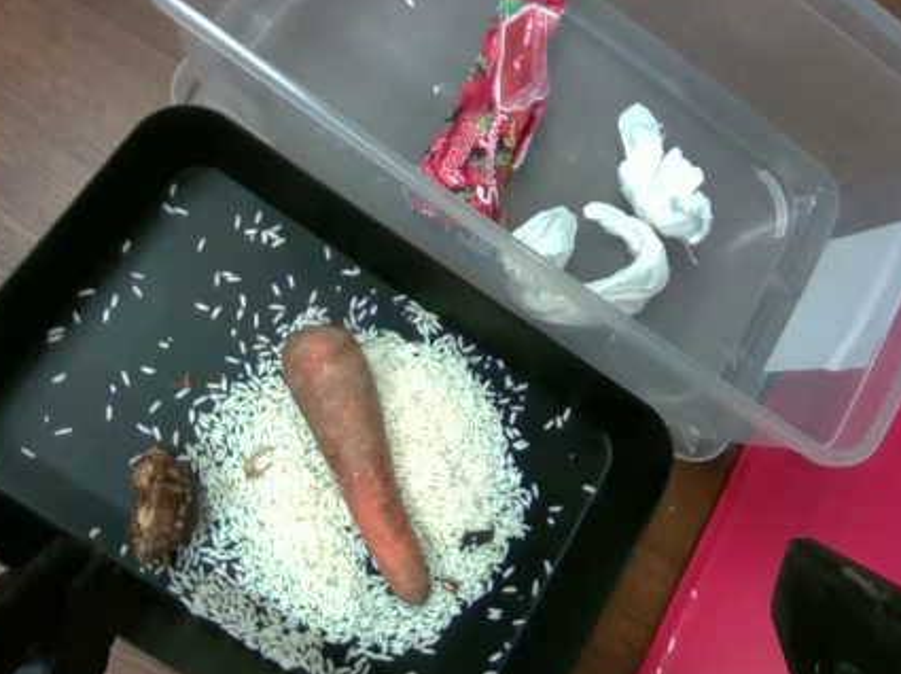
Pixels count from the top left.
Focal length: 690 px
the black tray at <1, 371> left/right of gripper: left
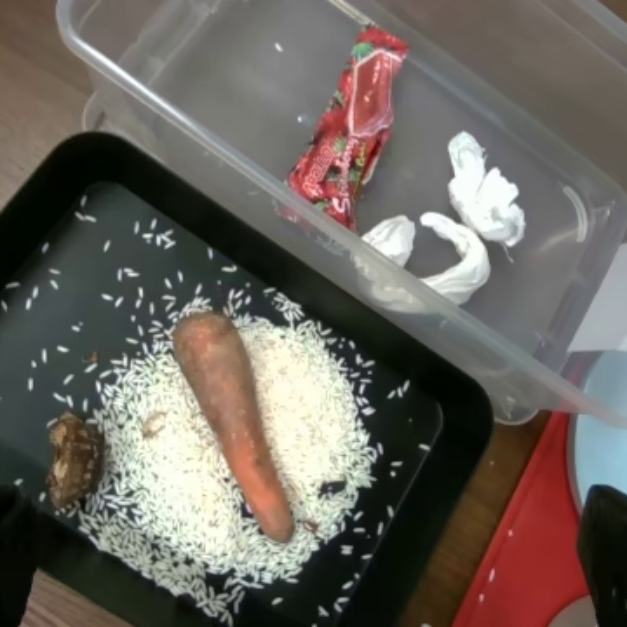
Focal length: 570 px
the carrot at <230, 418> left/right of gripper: left
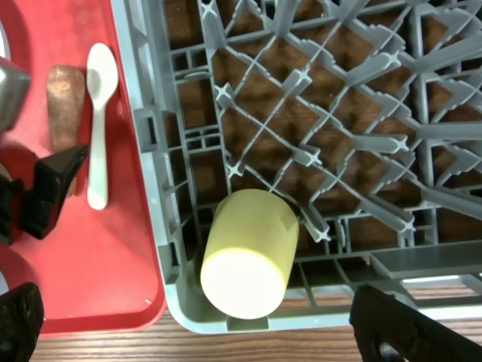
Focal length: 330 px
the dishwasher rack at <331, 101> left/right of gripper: right
